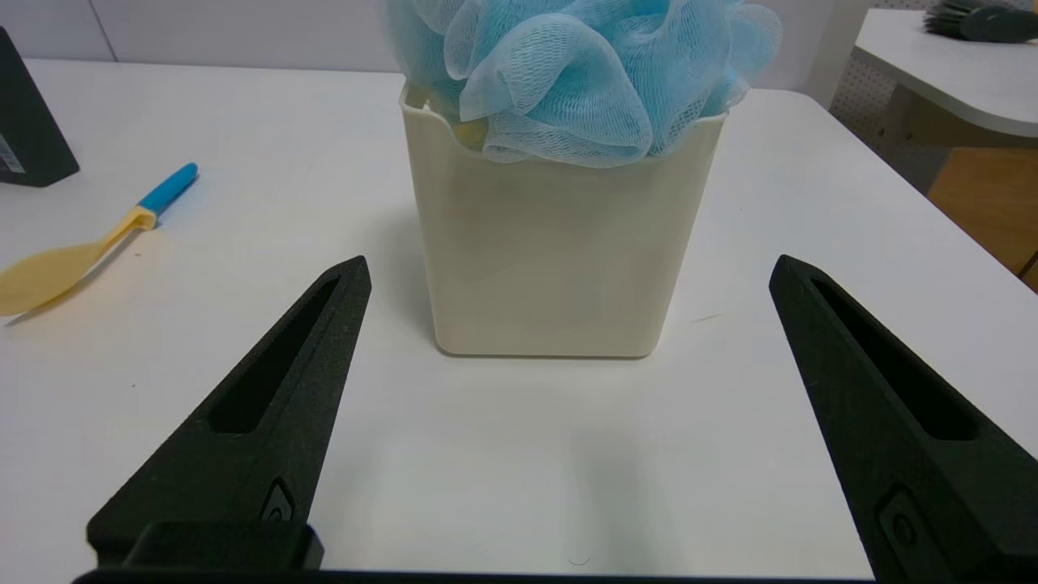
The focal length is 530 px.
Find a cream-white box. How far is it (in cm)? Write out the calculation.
Pixel: (560, 251)
Edges: (419, 216), (686, 244)
Size in the image = √((686 − 419)² + (244 − 216)²) = 268 px
Physical size ≈ 10.7 cm
Distance from the camera = focal length × physical size ÷ size in the image = 530 × 10.7 ÷ 268 = 21.2 cm
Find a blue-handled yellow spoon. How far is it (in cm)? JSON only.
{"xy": [90, 242], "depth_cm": 33.0}
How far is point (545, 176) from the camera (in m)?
0.19
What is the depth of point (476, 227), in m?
0.20
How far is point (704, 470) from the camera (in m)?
0.21
